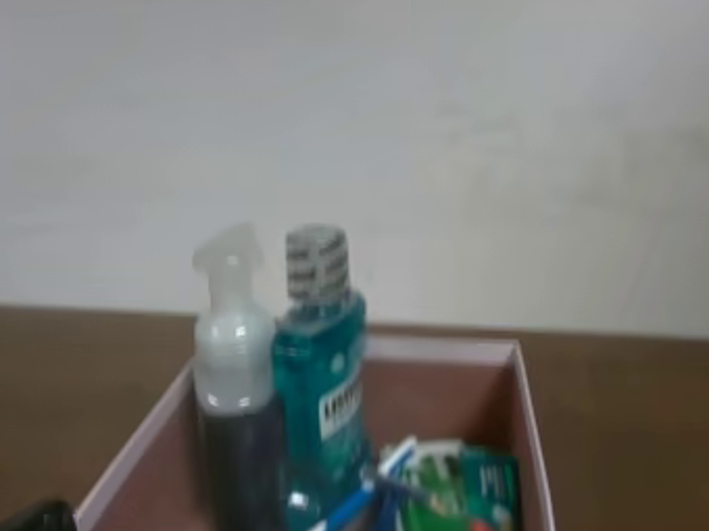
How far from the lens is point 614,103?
1.817 feet

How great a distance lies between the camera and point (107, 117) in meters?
0.634

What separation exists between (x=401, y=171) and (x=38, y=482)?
0.369m

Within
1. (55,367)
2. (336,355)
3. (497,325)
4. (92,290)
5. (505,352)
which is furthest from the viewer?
(92,290)

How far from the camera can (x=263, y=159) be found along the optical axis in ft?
2.048

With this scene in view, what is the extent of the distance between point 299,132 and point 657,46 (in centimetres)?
30.8

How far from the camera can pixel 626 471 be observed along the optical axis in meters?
0.435

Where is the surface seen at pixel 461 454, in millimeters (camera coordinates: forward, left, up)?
(384, -62, -110)

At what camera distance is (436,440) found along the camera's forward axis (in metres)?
0.442

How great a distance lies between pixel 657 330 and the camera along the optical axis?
2.031 ft

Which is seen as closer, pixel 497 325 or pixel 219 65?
pixel 219 65

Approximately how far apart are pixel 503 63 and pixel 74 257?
0.452 meters

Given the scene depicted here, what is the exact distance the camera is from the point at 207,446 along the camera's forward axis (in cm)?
36.2

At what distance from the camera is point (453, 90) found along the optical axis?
1.881 feet

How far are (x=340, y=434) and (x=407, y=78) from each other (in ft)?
1.085

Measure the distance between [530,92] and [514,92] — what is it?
0.046ft

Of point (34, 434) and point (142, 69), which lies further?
point (142, 69)

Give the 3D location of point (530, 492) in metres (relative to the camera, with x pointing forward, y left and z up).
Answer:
(0.310, -0.083, -0.107)

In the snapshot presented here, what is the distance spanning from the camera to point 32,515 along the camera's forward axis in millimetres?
88

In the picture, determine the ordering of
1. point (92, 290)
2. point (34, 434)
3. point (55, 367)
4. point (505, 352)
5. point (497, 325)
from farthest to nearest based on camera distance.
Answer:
1. point (92, 290)
2. point (497, 325)
3. point (55, 367)
4. point (34, 434)
5. point (505, 352)

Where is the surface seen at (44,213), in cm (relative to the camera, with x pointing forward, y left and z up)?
(68.0, 29.8, 5.0)

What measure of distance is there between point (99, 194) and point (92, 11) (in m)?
0.164

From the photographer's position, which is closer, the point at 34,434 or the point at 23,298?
the point at 34,434
